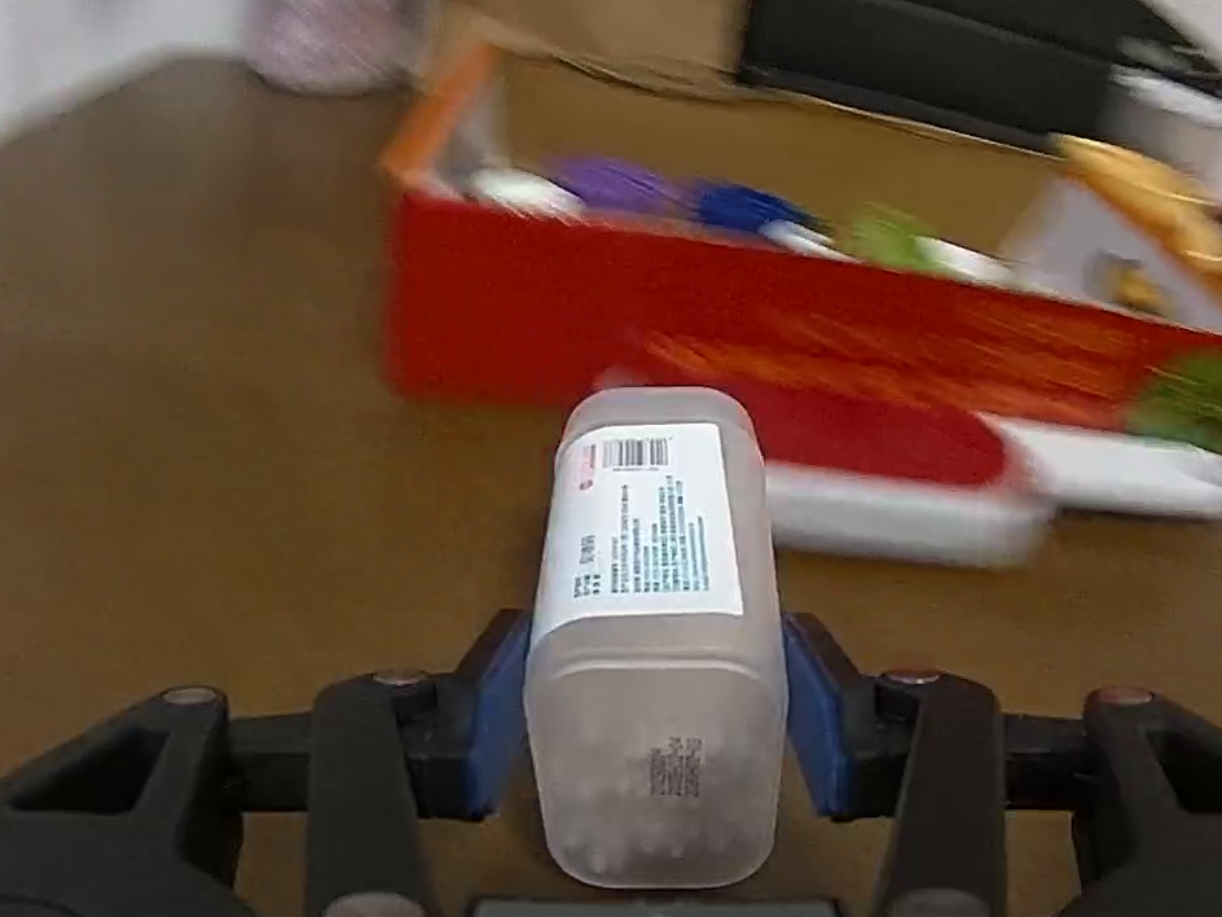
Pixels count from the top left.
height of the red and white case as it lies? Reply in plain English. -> It stands 29 millimeters high.
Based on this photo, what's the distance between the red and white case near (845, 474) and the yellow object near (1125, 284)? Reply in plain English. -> Estimated: 256 millimeters.
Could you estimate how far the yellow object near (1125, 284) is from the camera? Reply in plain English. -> Close to 436 millimeters.
